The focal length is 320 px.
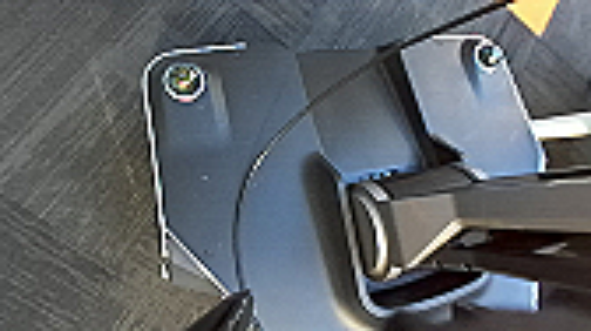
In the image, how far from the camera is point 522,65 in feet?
3.250

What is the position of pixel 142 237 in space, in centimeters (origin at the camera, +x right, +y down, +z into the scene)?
(-30.2, 12.9, 63.8)

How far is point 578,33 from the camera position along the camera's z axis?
107.4 centimetres

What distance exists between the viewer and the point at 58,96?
629 millimetres

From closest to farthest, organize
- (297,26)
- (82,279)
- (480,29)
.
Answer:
(82,279), (297,26), (480,29)

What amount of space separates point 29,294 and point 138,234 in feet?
0.686

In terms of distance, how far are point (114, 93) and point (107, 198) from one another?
22.1cm

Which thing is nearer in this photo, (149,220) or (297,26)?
(149,220)

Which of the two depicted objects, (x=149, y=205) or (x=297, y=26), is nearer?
(x=149, y=205)

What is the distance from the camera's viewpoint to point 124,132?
2.143 feet

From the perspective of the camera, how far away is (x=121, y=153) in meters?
0.646

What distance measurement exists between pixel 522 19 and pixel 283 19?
2.696 ft

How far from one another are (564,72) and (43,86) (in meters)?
1.457

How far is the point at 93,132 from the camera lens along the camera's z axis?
2.093 ft

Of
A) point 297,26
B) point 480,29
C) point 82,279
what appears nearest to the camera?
point 82,279

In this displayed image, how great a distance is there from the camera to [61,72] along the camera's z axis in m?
0.636

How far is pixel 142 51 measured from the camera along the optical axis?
0.682 m

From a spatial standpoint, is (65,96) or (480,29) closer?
(65,96)

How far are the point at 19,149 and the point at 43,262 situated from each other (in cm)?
22.1

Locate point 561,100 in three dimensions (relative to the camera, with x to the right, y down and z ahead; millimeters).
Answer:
(866, -237, 1004)

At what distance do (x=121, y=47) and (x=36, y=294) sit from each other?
1.683 ft

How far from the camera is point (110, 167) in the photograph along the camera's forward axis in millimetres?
639

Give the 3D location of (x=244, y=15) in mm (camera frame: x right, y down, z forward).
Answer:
(-112, -380, 754)
